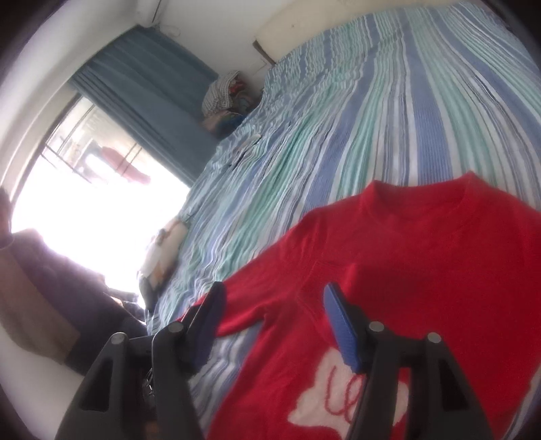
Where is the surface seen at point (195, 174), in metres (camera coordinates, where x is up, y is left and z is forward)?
(0.538, 0.729, 1.772)

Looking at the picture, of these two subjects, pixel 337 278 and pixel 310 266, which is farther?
pixel 310 266

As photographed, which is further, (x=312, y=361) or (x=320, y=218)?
(x=320, y=218)

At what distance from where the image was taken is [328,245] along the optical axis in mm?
269

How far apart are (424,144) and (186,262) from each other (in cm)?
66.9

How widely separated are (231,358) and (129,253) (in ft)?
8.319

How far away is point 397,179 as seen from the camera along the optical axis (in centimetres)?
24.3

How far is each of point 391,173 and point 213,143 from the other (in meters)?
1.882

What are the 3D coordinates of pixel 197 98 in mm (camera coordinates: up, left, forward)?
(1415, 805, 1758)

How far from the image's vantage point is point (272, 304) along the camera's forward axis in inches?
11.02

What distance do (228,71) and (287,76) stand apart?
3.585 ft

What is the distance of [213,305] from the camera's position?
94 mm

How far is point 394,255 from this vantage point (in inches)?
7.74

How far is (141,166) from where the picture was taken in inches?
81.39

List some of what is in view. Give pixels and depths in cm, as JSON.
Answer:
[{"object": "sweater", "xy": [422, 263], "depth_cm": 16.7}]

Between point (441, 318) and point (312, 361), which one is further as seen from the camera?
point (312, 361)

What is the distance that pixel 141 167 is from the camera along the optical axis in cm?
206.1

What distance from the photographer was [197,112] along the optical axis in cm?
178.3
